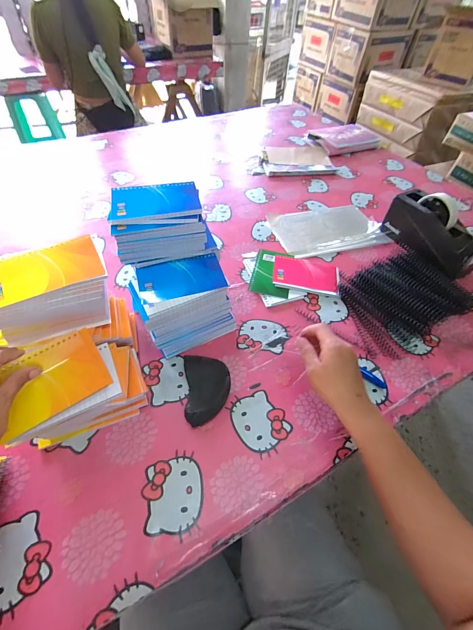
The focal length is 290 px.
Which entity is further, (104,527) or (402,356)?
(402,356)

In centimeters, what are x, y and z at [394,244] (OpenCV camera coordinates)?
(34.7, -15.8, 64.2)

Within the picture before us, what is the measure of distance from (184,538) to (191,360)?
0.22 metres

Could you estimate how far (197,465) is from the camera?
383 mm

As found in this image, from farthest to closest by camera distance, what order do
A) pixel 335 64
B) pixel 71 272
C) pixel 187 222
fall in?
pixel 335 64
pixel 187 222
pixel 71 272

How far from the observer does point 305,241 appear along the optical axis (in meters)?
0.67

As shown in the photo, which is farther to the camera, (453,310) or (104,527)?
(453,310)

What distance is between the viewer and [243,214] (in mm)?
725

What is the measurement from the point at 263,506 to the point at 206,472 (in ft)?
0.26

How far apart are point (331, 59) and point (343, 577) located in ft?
9.39

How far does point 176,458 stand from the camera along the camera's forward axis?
0.39 metres

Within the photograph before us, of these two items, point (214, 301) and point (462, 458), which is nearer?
point (214, 301)

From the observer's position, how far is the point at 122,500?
0.36 metres

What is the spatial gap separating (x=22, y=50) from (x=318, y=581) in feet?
8.80

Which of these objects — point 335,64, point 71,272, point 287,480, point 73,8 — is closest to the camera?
point 71,272

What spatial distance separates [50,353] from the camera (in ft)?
1.08

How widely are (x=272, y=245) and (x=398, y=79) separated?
192.6 centimetres

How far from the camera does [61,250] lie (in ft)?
1.17

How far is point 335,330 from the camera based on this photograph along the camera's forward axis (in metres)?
0.52

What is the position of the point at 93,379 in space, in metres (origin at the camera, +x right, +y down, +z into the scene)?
(-0.179, 0.080, 0.355)

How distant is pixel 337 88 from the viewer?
214.6 cm

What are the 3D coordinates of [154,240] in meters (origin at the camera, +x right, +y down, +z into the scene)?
(-0.125, -0.113, 0.425)

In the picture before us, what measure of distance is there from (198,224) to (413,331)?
0.41m
